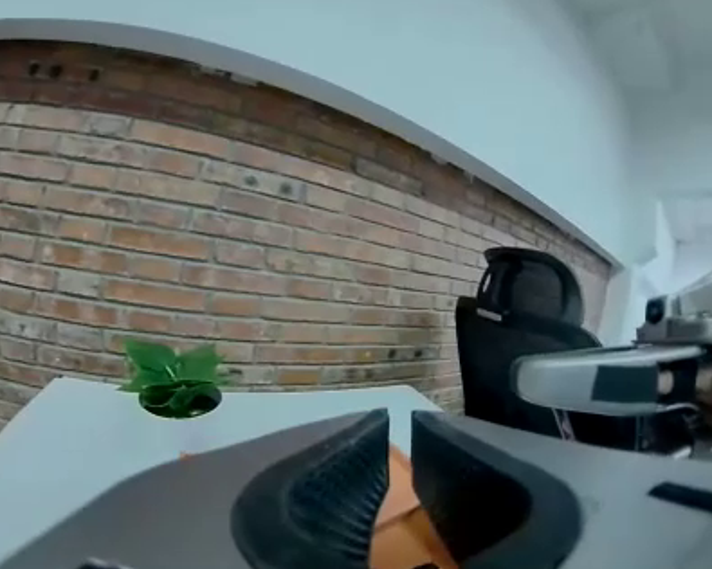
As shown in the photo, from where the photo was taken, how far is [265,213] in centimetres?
64.7

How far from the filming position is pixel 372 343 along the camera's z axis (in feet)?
2.685

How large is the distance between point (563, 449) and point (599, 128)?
6.795 feet

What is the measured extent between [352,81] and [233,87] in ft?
0.959

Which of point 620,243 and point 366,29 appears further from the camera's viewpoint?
point 620,243

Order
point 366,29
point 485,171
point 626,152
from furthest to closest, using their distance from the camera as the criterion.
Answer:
point 626,152 → point 485,171 → point 366,29

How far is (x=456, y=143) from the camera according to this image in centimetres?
68.9

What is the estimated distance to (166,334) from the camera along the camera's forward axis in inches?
23.15

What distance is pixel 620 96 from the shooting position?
1348mm

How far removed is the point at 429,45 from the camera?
607 millimetres

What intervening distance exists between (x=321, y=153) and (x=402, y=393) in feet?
2.160

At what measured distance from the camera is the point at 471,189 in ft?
2.991

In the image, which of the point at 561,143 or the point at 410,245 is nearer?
the point at 410,245

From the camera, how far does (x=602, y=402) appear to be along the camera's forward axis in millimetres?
98

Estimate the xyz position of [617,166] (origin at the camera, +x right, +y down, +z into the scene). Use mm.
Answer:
(1855, -865, 1319)

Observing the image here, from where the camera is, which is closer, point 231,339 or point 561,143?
point 231,339

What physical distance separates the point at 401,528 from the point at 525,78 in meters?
1.389

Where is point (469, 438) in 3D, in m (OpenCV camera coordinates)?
(0.036, 0.053, 0.079)

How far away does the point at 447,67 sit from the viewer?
0.642m

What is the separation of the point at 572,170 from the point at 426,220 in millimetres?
909

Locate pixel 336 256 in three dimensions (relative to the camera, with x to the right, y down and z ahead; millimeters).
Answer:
(-54, -75, 736)

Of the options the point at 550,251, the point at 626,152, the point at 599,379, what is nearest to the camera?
the point at 599,379

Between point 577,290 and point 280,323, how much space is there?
2.305 feet
